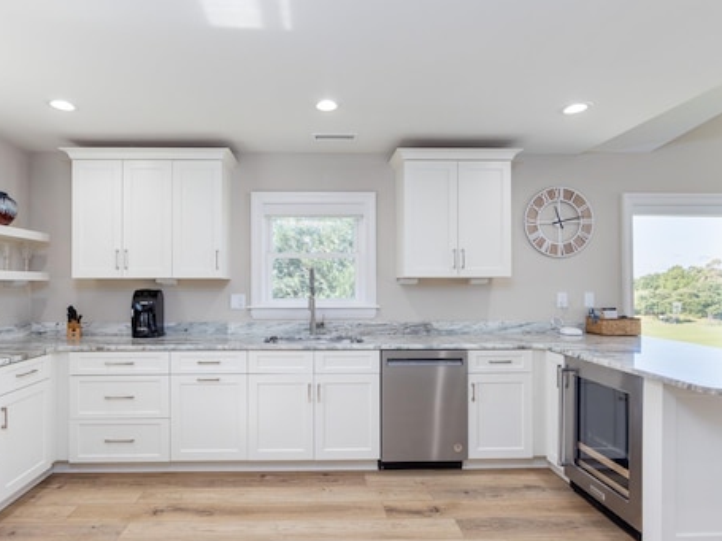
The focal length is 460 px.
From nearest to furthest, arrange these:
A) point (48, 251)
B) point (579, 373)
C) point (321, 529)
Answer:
point (321, 529), point (579, 373), point (48, 251)

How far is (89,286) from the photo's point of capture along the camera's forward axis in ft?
11.1

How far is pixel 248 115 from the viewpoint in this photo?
2.80m

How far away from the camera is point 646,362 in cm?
234

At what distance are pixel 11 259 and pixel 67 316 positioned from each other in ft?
1.82

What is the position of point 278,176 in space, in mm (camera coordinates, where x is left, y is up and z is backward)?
(661, 734, -3585)

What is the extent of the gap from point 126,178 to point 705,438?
140 inches

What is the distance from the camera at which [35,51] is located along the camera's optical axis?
1.94 m

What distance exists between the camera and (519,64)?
2.28m

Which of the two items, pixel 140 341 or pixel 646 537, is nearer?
pixel 646 537

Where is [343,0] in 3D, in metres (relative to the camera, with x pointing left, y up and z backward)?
(0.07, 0.98, -1.71)

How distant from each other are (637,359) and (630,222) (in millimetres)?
1802

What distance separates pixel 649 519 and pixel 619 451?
1.05 feet

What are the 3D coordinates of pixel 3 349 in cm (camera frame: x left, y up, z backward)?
(219, -49, -261)

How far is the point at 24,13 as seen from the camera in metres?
1.66

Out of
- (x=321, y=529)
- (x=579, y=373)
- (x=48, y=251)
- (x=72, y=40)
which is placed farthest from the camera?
(x=48, y=251)

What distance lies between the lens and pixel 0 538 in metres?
2.06

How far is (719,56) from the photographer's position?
225 centimetres

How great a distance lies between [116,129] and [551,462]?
11.9 feet

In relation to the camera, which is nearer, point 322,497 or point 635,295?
point 322,497

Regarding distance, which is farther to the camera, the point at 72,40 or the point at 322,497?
the point at 322,497

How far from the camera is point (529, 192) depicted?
151 inches

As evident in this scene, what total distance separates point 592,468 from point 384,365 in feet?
4.17
